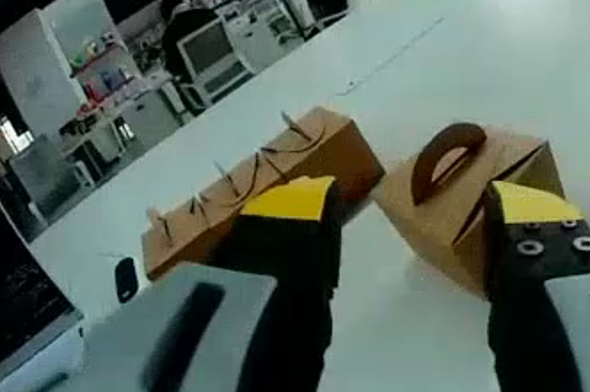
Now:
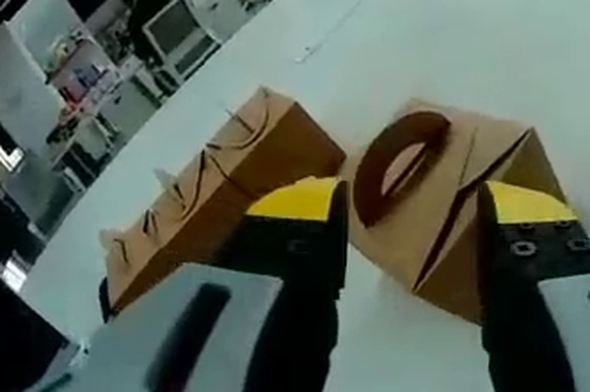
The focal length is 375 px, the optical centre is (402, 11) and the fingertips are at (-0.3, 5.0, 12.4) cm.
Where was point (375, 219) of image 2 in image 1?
[426, 198]
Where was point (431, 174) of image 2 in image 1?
[468, 171]
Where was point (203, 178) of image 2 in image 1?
[258, 173]
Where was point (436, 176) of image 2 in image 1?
[471, 173]
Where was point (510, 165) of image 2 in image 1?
[525, 170]
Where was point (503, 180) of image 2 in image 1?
[516, 181]
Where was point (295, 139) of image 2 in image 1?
[345, 152]
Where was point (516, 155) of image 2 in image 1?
[530, 162]
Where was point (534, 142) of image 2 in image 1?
[546, 153]
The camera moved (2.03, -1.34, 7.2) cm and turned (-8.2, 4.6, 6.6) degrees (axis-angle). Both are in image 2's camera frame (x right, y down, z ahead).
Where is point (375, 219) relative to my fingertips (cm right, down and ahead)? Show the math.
Same point in image 1: (426, 198)
Lens distortion: large, but it mostly cancels out here
Without the rotation = (426, 198) rotated by (8.2, -4.6, -6.6) degrees = (412, 133)
Parallax in y = 133 − 219 = -86 px
Pixels from centre = 133 − 11 = 122 px
Depth = (focal length × move down − pixels from centre × move ahead) ÷ parallax = (375 × (-1.34) − 122 × 7.2) ÷ (-86) = (-502.5 − 878.4) ÷ (-86) = -1380.9 ÷ (-86) = 16.1 cm
Right of the camera ≈ -1.3 cm
Down from the camera ≈ 10.1 cm
From the fingertips = (right, down, depth) − fingertips = (-1.3, 10.1, 16.1) − (-0.3, 5.0, 12.4) = (-1.0, 5.1, 3.7) cm
Would closing now pinch that exact spot? no
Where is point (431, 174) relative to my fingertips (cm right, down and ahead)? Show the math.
Same point in image 1: (468, 171)
Lens distortion: large, but it mostly cancels out here
Without the rotation = (468, 171) rotated by (8.2, -4.6, -6.6) degrees = (449, 103)
Parallax in y = 103 − 174 = -71 px
Pixels from centre = 103 − 11 = 92 px
Depth = (focal length × move down − pixels from centre × move ahead) ÷ parallax = (375 × (-1.34) − 92 × 7.2) ÷ (-71) = (-502.5 − 662.4) ÷ (-71) = -1164.9 ÷ (-71) = 16.4 cm
Right of the camera ≈ 1.3 cm
Down from the camera ≈ 7.6 cm
From the fingertips = (right, down, depth) − fingertips = (1.3, 7.6, 16.4) − (-0.3, 5.0, 12.4) = (1.6, 2.6, 4.0) cm
Would closing now pinch that exact spot? no
